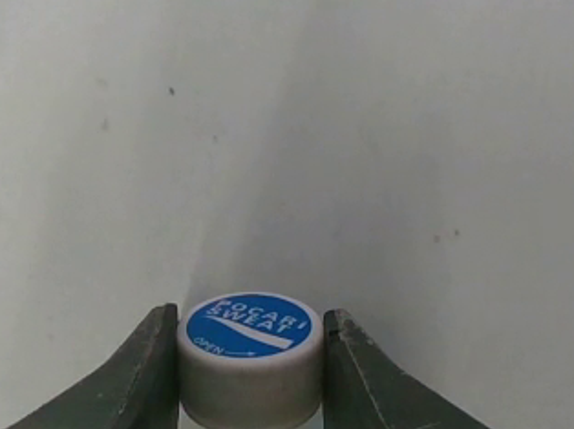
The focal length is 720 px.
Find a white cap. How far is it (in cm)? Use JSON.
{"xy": [253, 344], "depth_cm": 12.8}
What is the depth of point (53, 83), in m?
0.173
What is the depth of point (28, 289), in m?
0.168
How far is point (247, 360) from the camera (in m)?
0.125
